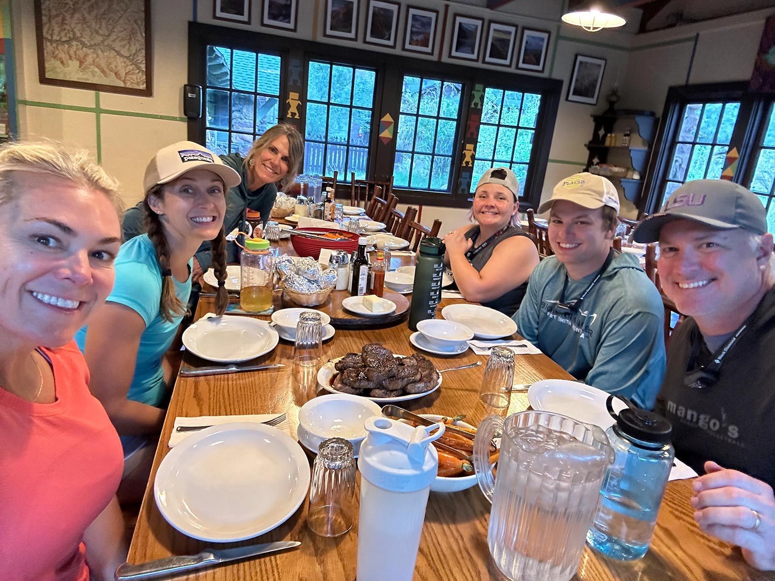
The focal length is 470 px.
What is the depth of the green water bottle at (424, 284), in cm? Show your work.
Opposite edges: (429, 237), (416, 330)
True span across the view ≈ 33.4 cm
Apparent span = √((429 − 416)² + (330 − 237)²) = 94 px
Distance = focal length × true span / apparent span = 470 × 33.4 / 94 = 167.0 cm
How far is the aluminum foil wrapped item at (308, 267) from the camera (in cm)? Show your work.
Opposite edges: (294, 268), (322, 269)
True span across the view ≈ 10.5 cm
Apparent span = √((322 − 294)² + (269 − 268)²) = 28 px
Distance = focal length × true span / apparent span = 470 × 10.5 / 28 = 176.2 cm
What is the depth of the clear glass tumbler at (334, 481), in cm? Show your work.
Opposite edges: (338, 437), (328, 537)
True span across the view ≈ 16.8 cm
Apparent span = √((338 − 328)² + (537 − 437)²) = 100 px
Distance = focal length × true span / apparent span = 470 × 16.8 / 100 = 79.0 cm
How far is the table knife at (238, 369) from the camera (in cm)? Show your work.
Opposite edges: (179, 373), (283, 364)
True span across the view ≈ 28.1 cm
Apparent span = √((283 − 179)² + (373 − 364)²) = 104 px
Distance = focal length × true span / apparent span = 470 × 28.1 / 104 = 127.0 cm
